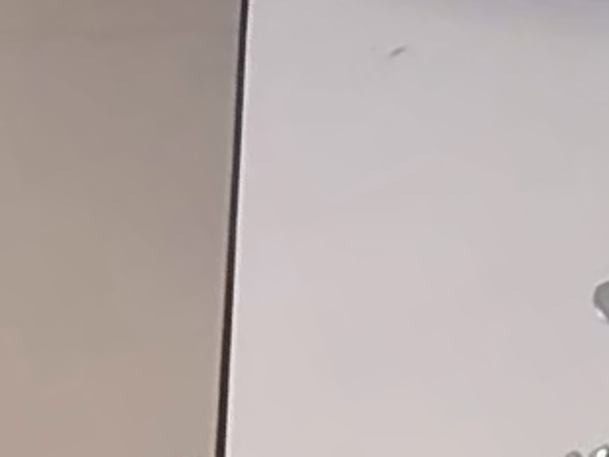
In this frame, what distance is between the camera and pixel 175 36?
1.570 m

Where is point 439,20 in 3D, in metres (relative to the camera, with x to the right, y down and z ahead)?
(0.047, -0.073, 0.406)

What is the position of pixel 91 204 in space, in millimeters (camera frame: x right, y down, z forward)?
(-284, -32, 1567)

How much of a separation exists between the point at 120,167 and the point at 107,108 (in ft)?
0.309

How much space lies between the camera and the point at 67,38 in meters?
1.600

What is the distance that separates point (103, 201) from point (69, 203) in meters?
0.050

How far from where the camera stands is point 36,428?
1.534m

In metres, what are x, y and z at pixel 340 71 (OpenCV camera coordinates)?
(0.012, -0.053, 0.391)

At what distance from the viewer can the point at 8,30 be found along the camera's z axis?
1.605m

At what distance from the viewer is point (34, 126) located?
1606mm

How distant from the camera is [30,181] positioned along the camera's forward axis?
159.9 centimetres

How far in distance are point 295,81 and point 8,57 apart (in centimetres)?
129.8

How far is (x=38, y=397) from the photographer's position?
1533 millimetres

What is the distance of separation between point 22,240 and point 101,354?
0.634 ft

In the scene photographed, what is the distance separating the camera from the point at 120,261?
1547mm

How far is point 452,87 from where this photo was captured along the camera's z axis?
397 millimetres
